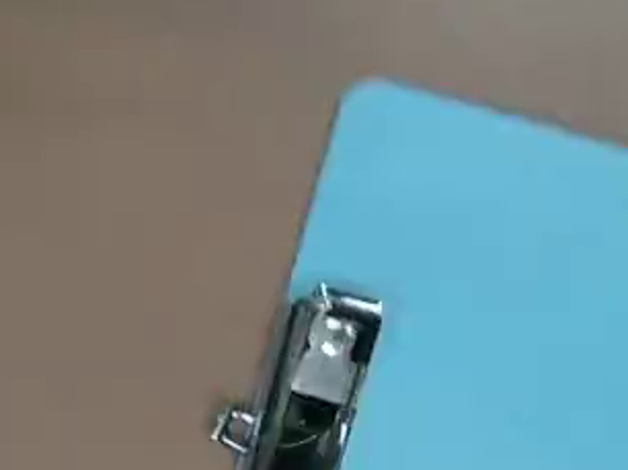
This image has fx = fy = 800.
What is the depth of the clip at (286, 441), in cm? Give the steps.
Actual span ~ 3.8 cm
Edge pixels: (221, 423), (341, 457)
Apparent span = sqrt((341 - 221)**2 + (457 - 423)**2) = 125 px
Distance = focal length * actual span / apparent span = 800 * 3.8 / 125 = 24.3 cm
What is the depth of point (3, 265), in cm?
23.9
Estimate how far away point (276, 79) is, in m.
0.229
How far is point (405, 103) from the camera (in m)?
0.229
